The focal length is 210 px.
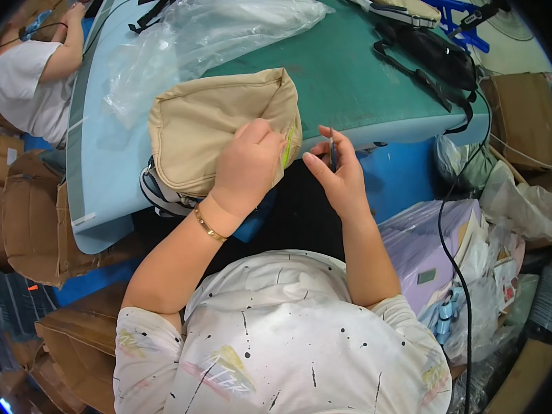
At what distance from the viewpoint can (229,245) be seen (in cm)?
55.7

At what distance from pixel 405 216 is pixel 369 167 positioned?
33.3cm

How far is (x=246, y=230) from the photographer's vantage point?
0.575m

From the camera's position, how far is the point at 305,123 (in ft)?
1.043

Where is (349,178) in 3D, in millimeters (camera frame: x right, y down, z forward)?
(99, -38, 269)

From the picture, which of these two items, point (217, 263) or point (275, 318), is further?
point (217, 263)

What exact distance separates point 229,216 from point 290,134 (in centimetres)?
14.7

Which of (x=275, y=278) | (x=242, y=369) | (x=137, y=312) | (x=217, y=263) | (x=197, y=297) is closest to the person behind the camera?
(x=242, y=369)

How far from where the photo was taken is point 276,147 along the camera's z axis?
23.8 cm

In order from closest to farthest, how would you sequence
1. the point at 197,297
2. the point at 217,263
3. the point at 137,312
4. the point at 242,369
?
the point at 242,369
the point at 137,312
the point at 197,297
the point at 217,263

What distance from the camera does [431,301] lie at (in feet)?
1.904

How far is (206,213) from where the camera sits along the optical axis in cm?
23.8

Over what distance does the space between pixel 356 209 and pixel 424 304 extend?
647mm

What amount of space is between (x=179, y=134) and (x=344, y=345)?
0.341 m

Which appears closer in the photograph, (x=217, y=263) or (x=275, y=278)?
(x=275, y=278)

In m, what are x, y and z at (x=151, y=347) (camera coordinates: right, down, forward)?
(-0.145, 0.163, 0.174)

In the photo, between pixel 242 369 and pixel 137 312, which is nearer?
pixel 242 369

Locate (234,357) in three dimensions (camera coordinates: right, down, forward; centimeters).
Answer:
(-4.2, 15.7, 17.7)

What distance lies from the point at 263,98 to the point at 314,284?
0.313m

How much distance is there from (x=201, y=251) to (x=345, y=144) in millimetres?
237

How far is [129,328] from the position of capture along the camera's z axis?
17.8 cm

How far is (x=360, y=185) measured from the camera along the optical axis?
0.906 ft

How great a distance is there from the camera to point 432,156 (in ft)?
3.620
